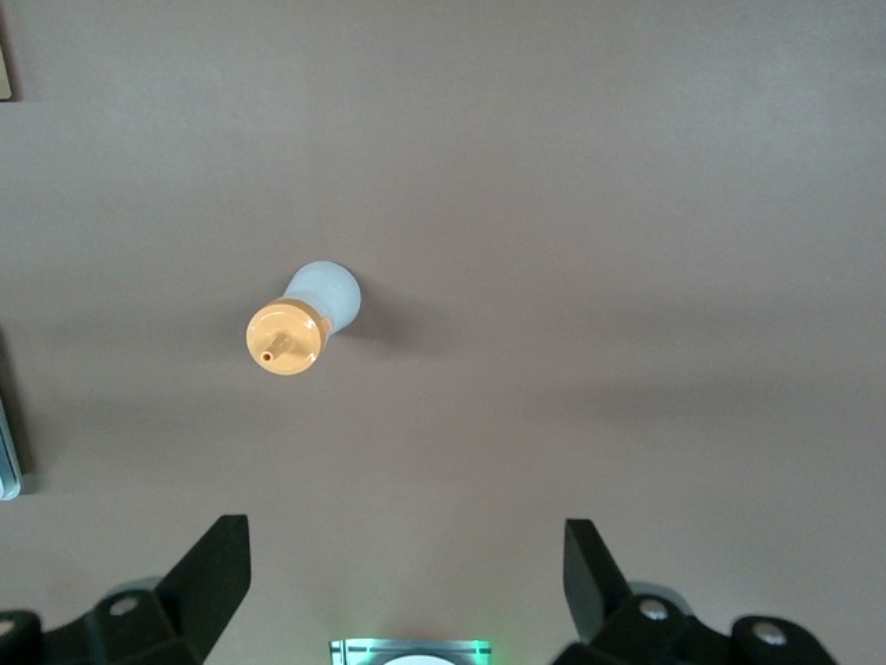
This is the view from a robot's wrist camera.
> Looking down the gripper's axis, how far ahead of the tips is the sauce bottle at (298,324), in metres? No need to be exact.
0.22
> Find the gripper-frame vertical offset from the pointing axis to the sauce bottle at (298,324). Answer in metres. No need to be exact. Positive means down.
-0.04
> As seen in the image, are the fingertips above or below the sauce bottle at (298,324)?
below
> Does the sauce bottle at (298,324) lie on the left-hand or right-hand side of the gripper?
left
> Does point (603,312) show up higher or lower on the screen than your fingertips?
higher
